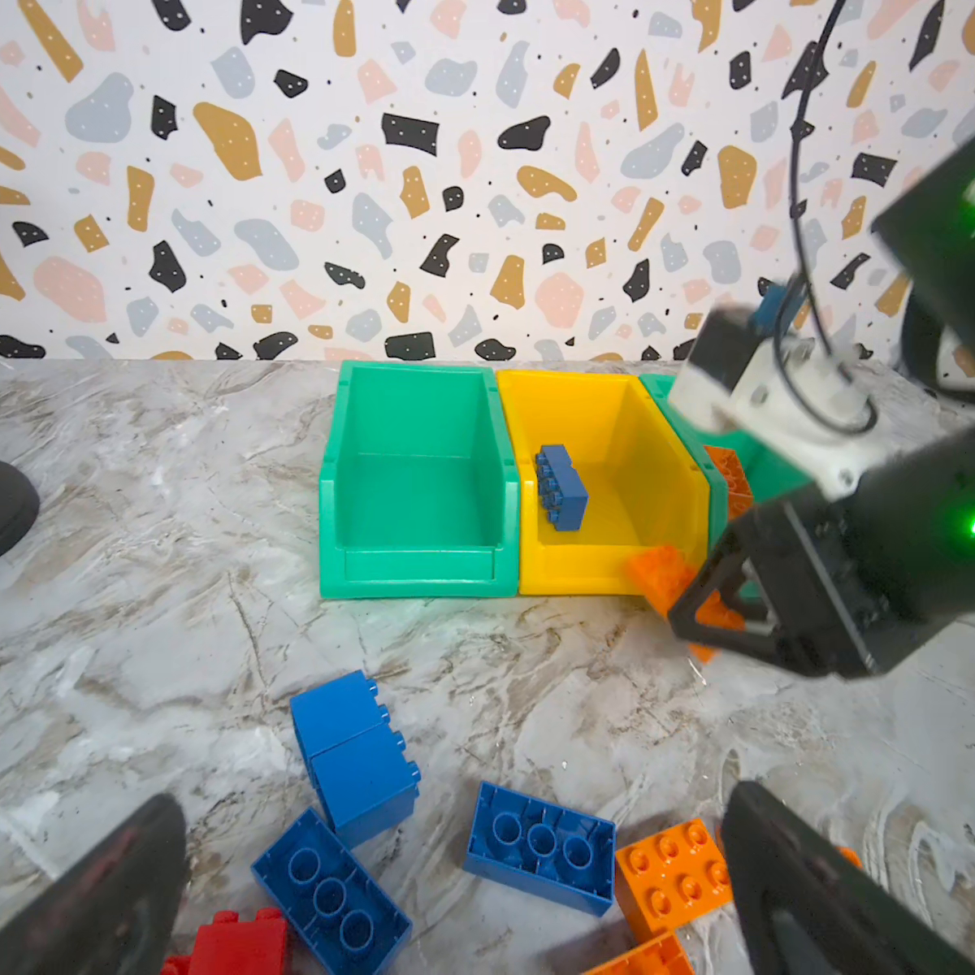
With y measured upward from the image's bottom edge, which of the blue lego at (540, 847) or the blue brick at (562, 492) comes first when sorting by y descending?
=> The blue brick
Trimming the image upward from its lower edge, which of the blue brick at (562, 492) or the blue lego at (540, 847) is the last to be trimmed off?
=> The blue brick
If a lamp at the camera lit two equally pale objects, which would get less light, the blue lego at (540, 847) or the blue brick at (562, 492)?
=> The blue brick
Which would a tape measure from the camera show a smaller reading for, the blue lego at (540, 847) or the blue brick at (562, 492)?
=> The blue lego
